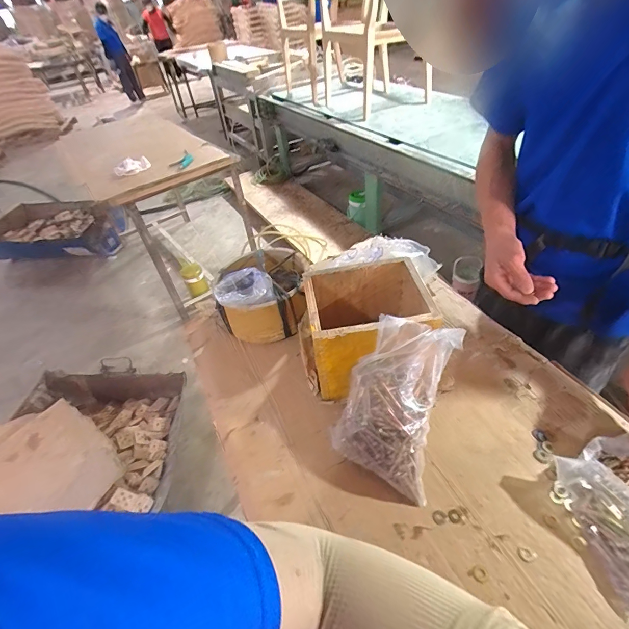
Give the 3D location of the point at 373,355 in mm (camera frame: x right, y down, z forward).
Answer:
(95, 66, 581)

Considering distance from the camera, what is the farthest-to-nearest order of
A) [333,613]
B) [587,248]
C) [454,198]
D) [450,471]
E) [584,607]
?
[454,198]
[587,248]
[450,471]
[584,607]
[333,613]

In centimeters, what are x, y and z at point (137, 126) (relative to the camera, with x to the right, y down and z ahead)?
(-117.4, -125.2, 241.1)

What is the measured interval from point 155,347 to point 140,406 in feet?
1.693

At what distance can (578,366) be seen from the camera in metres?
0.742

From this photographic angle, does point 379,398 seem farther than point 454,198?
No

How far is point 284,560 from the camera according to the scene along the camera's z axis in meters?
0.220

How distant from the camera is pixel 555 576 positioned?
0.461 meters

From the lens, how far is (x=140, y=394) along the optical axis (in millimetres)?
1636

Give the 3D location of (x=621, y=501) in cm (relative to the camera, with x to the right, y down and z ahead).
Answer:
(42.7, 26.1, 50.5)

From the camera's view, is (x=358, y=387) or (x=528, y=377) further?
(x=528, y=377)

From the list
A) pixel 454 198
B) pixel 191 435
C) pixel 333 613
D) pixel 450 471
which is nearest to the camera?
pixel 333 613

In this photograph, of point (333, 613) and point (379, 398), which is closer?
point (333, 613)

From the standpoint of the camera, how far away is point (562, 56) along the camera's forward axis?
581 mm

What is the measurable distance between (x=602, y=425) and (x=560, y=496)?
158 mm

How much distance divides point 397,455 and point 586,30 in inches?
27.01

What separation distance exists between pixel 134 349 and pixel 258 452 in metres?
1.697

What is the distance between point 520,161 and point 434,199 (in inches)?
51.93

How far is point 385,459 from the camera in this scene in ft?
1.766

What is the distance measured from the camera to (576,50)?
55.6cm

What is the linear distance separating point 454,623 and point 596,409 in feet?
1.917

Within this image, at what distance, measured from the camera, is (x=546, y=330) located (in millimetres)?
769

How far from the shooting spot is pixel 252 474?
60.5 centimetres
